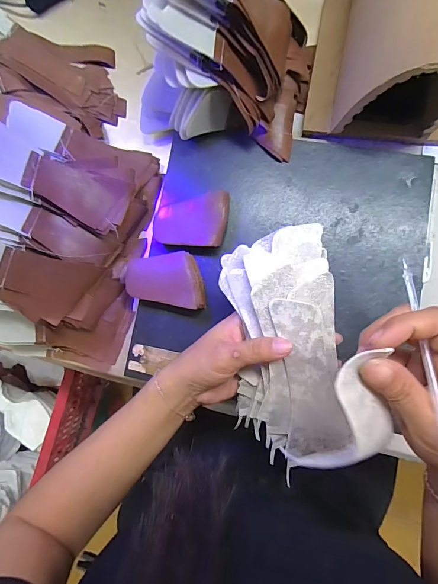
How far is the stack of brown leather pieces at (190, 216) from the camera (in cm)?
39.9
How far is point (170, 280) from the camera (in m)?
0.382
